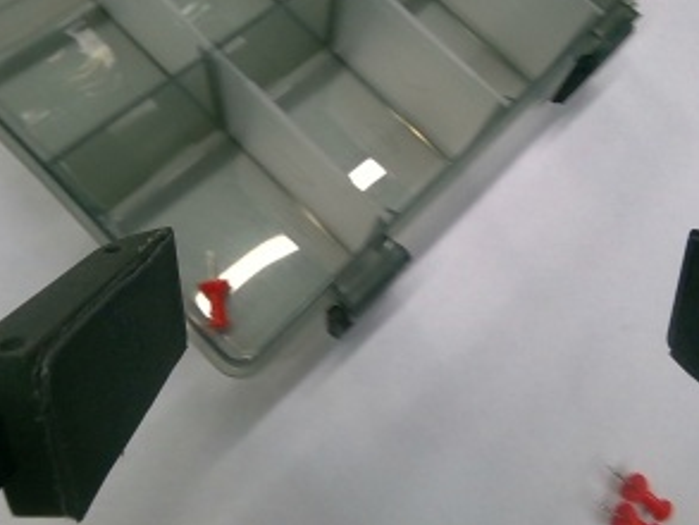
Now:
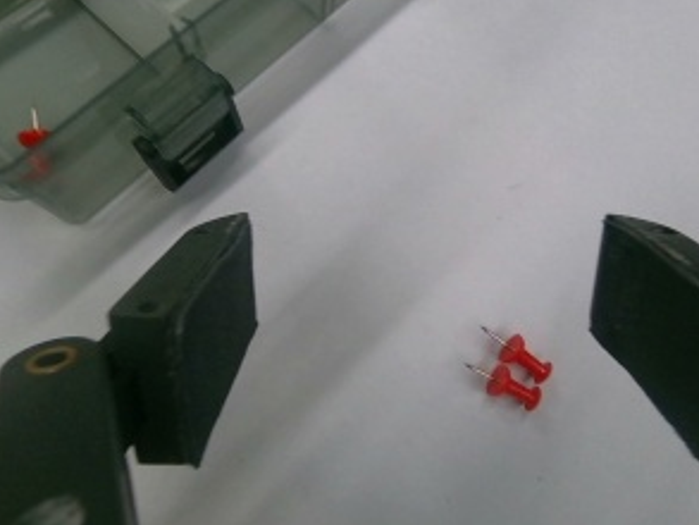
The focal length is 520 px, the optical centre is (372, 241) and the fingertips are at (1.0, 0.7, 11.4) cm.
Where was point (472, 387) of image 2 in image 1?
[598, 522]
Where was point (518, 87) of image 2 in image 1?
[626, 229]
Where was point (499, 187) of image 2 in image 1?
[613, 327]
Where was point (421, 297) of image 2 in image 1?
[548, 433]
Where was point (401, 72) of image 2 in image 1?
[524, 216]
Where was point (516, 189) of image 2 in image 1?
[628, 329]
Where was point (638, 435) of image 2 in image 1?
out of view
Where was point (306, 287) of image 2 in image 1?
[449, 426]
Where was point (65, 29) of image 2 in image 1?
[225, 171]
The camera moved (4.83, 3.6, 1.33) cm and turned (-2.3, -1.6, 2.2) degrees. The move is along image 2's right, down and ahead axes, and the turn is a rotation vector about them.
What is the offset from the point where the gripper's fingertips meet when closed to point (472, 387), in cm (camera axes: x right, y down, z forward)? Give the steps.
In image 1: (598, 522)
Lens distortion: small
Without the rotation = (598, 522) rotated by (2.3, 1.6, -2.2) degrees = (621, 490)
Shift in x = 621 − 472 = 149 px
Pixels from centre = 621 − 372 = 249 px
Depth = (focal length × move right − pixels from centre × move ahead) / shift = (520 × 4.83 − 249 × 1.33) / 149 = (2511.6 − 331.17) / 149 = 2180.43 / 149 = 14.6 cm
Right of the camera = (x − centre x) × depth / focal length = (472 − 372) × 14.6 / 520 = 2.8 cm
Down from the camera = (y − centre y) × depth / focal length = (387 − 241) × 14.6 / 520 = 4.1 cm
Offset = (right, down, depth) − fingertips = (2.8, 4.1, 14.6) − (1.0, 0.7, 11.4) = (1.8, 3.4, 3.2) cm
Would the fingertips close on that exact spot? no
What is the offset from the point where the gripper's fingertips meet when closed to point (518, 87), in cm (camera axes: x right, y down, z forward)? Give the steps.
In image 1: (626, 229)
Lens distortion: small
Without the rotation = (626, 229) rotated by (2.3, 1.6, -2.2) degrees = (644, 198)
Shift in x = 644 − 518 = 126 px
Pixels from centre = 644 − 372 = 272 px
Depth = (focal length × move right − pixels from centre × move ahead) / shift = (520 × 4.83 − 272 × 1.33) / 126 = (2511.6 − 361.76) / 126 = 2149.84 / 126 = 17.1 cm
Right of the camera = (x − centre x) × depth / focal length = (518 − 372) × 17.1 / 520 = 4.8 cm
Down from the camera = (y − centre y) × depth / focal length = (87 − 241) × 17.1 / 520 = -5.1 cm
Offset = (right, down, depth) − fingertips = (4.8, -5.1, 17.1) − (1.0, 0.7, 11.4) = (3.8, -5.8, 5.7) cm
Would the fingertips close on that exact spot? no
